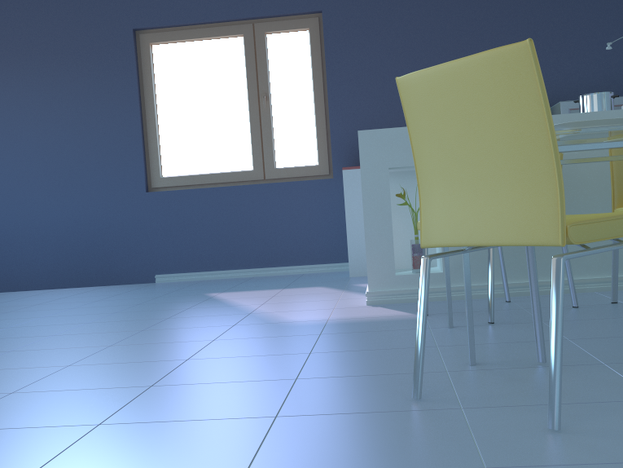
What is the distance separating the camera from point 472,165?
142 centimetres

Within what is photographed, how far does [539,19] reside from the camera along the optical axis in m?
5.34

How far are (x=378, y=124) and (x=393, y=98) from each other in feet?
0.74

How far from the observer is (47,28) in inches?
225

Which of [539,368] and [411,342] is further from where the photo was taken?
[411,342]

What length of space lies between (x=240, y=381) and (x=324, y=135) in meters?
3.86

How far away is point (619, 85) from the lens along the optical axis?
530 centimetres

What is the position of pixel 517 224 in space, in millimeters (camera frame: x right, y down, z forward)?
(388, -18, 1356)

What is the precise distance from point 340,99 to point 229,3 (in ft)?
3.67

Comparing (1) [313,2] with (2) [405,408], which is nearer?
(2) [405,408]

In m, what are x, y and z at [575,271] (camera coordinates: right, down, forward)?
(1.19, 0.17, 3.23)

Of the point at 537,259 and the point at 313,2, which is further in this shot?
the point at 313,2

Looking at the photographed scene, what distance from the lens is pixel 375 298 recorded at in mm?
3312

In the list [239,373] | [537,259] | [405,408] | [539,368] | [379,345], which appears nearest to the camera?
[405,408]

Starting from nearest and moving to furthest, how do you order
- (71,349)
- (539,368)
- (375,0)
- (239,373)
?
(539,368)
(239,373)
(71,349)
(375,0)

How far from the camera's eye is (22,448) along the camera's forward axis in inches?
56.1

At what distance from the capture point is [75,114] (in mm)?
5721

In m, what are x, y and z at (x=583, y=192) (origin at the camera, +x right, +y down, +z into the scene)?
(1.21, -0.18, 3.22)

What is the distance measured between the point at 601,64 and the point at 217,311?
11.7 feet

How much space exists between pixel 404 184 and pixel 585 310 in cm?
123

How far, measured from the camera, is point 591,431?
127 cm

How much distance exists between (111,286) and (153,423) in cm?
428

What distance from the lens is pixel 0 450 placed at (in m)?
1.42
